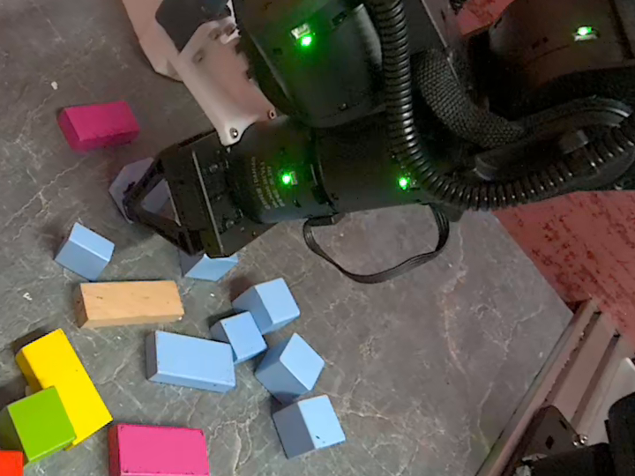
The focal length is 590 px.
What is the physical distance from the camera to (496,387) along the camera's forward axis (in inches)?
24.72

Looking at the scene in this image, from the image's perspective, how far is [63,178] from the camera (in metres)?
0.40

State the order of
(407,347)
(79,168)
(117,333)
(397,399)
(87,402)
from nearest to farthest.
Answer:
(87,402) < (117,333) < (79,168) < (397,399) < (407,347)

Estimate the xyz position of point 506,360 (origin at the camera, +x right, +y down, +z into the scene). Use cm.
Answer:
(16.4, 11.1, 66.1)

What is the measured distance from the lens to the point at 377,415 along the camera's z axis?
505 millimetres

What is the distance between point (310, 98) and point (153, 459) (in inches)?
8.14

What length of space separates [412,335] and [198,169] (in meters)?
0.31

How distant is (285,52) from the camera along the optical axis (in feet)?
0.87

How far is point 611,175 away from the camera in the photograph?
295 mm

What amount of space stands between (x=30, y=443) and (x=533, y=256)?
0.69m

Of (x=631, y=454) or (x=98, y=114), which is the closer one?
(x=98, y=114)

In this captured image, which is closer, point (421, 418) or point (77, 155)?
point (77, 155)

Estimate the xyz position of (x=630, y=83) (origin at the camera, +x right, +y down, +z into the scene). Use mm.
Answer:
(107, -53, 277)

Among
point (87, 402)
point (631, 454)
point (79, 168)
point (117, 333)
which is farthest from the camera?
point (631, 454)

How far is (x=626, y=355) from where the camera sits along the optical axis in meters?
0.81

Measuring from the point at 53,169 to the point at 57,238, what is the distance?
0.06 metres

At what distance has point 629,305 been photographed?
2.693 ft

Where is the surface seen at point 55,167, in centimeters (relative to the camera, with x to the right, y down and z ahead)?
(-18.8, -5.0, 40.2)

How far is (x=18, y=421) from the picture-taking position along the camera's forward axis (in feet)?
0.90

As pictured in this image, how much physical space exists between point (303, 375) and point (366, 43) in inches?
9.10

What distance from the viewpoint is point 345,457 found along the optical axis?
46.1 centimetres

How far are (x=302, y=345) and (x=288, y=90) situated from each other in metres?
0.21

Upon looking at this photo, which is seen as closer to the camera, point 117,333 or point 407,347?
point 117,333
